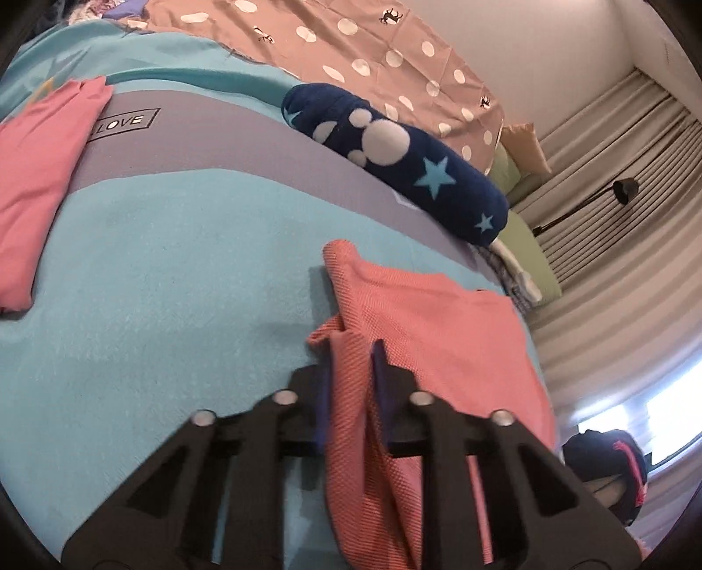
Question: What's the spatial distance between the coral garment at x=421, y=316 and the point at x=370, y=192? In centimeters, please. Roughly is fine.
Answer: 14 cm

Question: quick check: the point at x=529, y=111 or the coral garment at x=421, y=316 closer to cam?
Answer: The coral garment at x=421, y=316

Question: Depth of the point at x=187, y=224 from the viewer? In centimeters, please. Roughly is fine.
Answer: 12 cm

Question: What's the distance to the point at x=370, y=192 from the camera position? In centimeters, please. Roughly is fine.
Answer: 26 cm

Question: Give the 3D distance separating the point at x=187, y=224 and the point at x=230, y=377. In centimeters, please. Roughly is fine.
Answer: 8 cm

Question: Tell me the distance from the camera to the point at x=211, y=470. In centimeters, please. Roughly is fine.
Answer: 5 cm

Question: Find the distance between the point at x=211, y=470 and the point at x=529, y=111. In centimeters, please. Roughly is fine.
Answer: 181 cm

